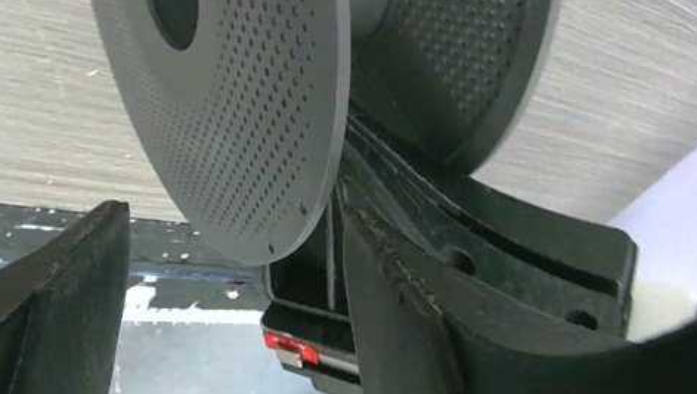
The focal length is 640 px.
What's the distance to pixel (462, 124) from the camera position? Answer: 21.1 cm
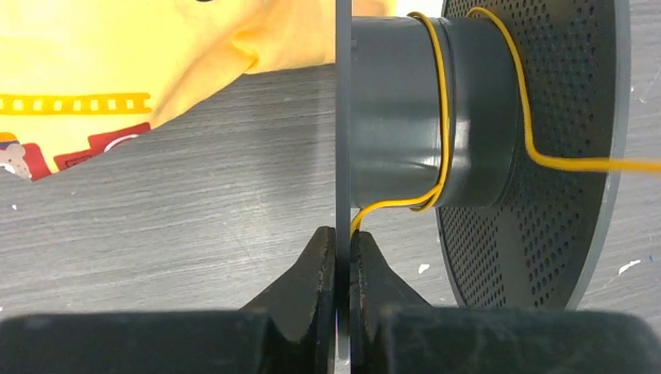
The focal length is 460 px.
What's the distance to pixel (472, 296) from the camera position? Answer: 18.9 cm
